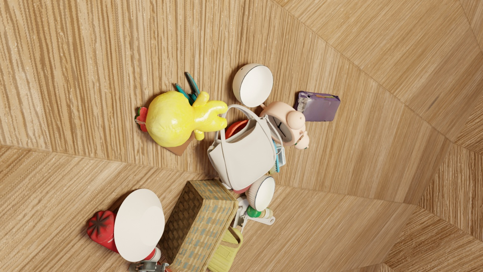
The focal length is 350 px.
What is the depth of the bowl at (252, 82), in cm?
90.4
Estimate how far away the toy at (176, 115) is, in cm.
79.3
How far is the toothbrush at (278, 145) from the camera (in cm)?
117.3
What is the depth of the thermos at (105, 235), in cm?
87.0
